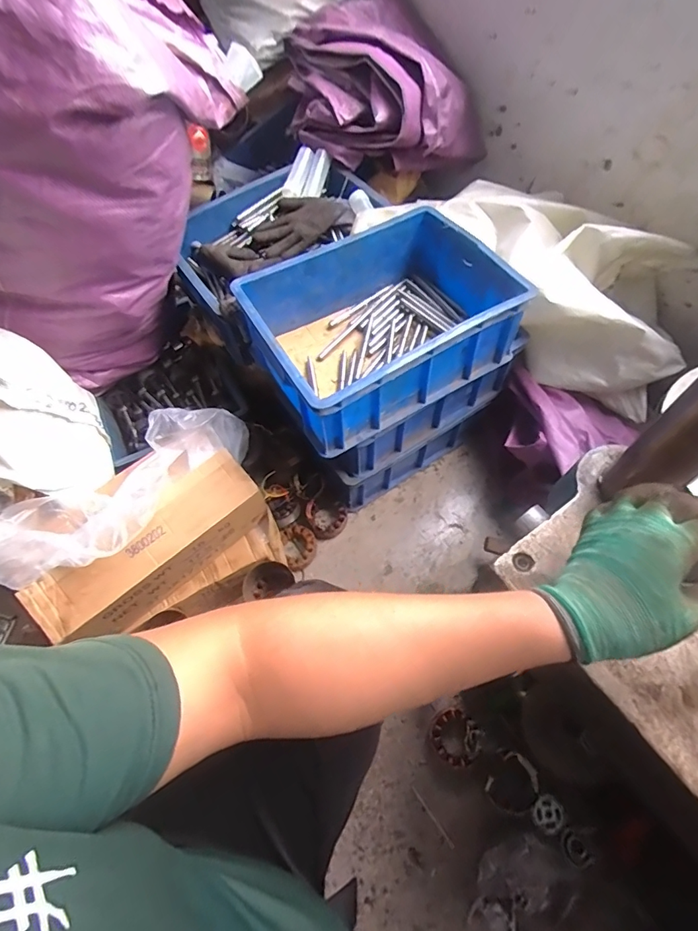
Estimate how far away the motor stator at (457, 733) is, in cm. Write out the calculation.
Edges: (454, 706), (454, 768)
True size ≈ 10.3 cm
Apparent size = 768 − 706 = 62 px
Focal length ≈ 460 px
Distance = focal length × true size ÷ apparent size = 460 × 10.3 ÷ 62 = 76.4 cm
